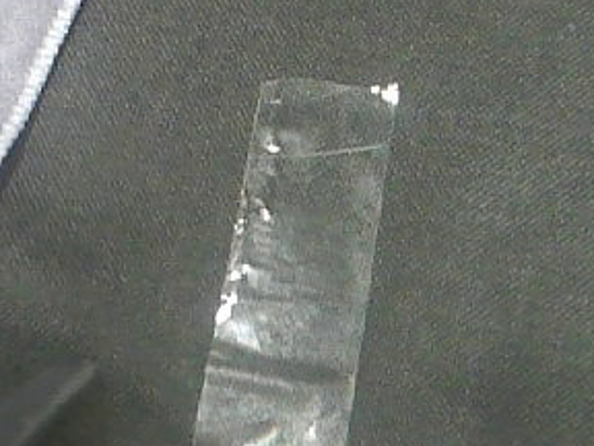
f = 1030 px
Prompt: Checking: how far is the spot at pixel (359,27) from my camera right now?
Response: 34.9 cm

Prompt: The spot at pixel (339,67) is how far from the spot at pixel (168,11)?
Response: 6.2 cm

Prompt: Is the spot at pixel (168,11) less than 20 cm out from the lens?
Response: No

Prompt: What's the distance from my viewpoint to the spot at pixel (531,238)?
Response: 32.8 cm

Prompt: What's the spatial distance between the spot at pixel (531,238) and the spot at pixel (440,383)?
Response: 5.5 cm

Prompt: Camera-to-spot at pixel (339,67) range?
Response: 34.6 cm

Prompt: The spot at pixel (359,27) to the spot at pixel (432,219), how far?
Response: 7.1 cm

